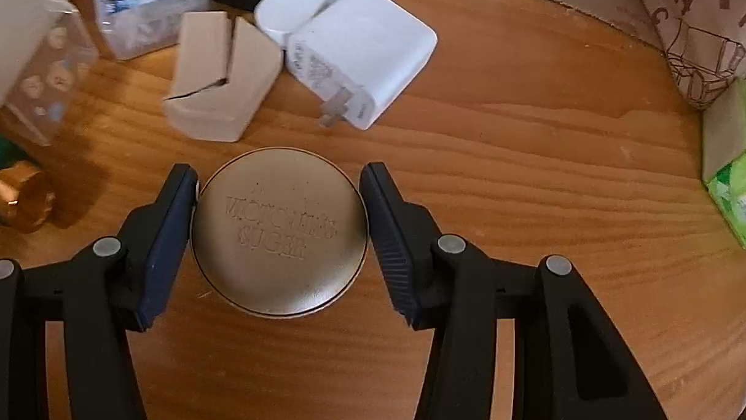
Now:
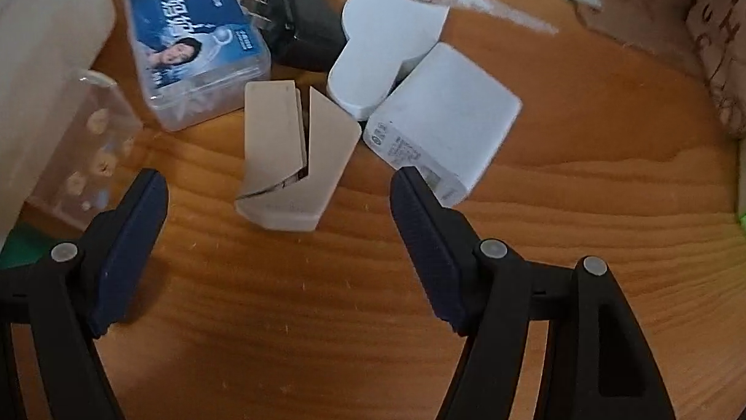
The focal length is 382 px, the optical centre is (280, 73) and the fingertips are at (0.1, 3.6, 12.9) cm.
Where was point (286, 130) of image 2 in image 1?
[213, 48]
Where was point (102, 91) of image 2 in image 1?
[64, 16]
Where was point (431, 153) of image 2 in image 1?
[342, 69]
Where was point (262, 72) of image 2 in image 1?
[198, 5]
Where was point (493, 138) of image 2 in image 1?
[406, 62]
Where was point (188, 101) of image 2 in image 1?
[136, 31]
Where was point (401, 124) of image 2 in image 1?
[314, 43]
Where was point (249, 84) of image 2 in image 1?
[187, 14]
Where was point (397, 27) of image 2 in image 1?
out of view
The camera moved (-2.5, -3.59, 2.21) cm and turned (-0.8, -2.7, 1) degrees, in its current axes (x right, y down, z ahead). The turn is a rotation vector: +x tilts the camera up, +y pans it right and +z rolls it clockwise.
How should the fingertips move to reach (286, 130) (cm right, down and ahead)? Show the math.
Same point in image 1: (213, 48)
Lens distortion: small
With the camera's turn undone = (213, 48) rotated by (0.8, 2.7, -1) degrees = (231, 44)
Disparity in y = 44 - 130 = -86 px
Pixels from centre = 44 - 73 = -29 px
Depth = (focal length * move down - pixels from centre * move ahead) / disparity = (382 * (-3.59) - (-29) * 2.21) / (-86) = (-1371.38 - (-64.09)) / (-86) = -1307.29 / (-86) = 15.2 cm
Right of the camera = (x - centre x) * depth / focal length = (286 - 280) * 15.2 / 382 = 0.2 cm
Down from the camera = (y - centre y) * depth / focal length = (130 - 73) * 15.2 / 382 = 2.3 cm
From the fingertips = (right, down, depth) - fingertips = (0.2, 2.3, 15.2) - (0.1, 3.6, 12.9) = (0.1, -1.3, 2.3) cm
If I closed now, would that point be between the fingertips? no
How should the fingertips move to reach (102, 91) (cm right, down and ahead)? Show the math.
Same point in image 1: (64, 16)
Lens distortion: too large to triangulate
Estimated depth ≈ 14.6 cm
Right of the camera ≈ -7.4 cm
Down from the camera ≈ 0.7 cm
From the fingertips = (right, down, depth) - fingertips = (-7.4, 0.7, 14.6) - (0.1, 3.6, 12.9) = (-7.5, -2.9, 1.7) cm
If I closed now, would that point be between the fingertips? no
